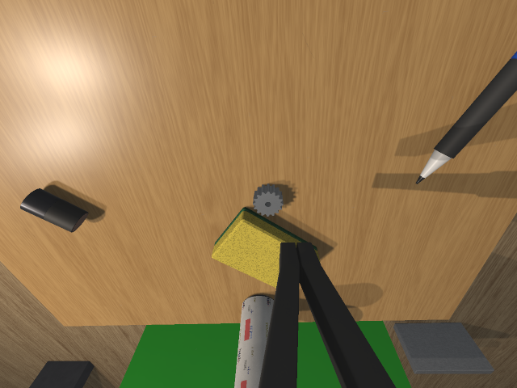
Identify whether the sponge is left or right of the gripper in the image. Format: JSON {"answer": "left"}
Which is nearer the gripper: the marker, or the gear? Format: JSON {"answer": "gear"}
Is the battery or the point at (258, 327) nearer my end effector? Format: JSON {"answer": "point at (258, 327)"}
